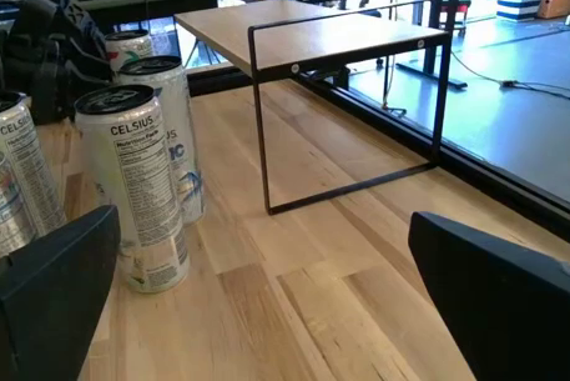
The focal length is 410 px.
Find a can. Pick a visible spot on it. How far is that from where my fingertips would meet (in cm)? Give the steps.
Where the fingertips would meet: pixel (275, 225), depth ≈ 10.9 cm
Can: pixel (119, 111), depth ≈ 25.4 cm
Forward = object depth − fingertip depth = 25.4 − 10.9 = 14.5 cm
Right of the fingertips ≈ -8.4 cm
Down from the fingertips ≈ -4.6 cm
Total distance = √(forward² + right² + down²) = √(14.5² + (-8.4)² + (-4.6)²) = 17.4 cm
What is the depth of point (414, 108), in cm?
276.0
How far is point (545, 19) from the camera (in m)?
4.44
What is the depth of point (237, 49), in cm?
40.7
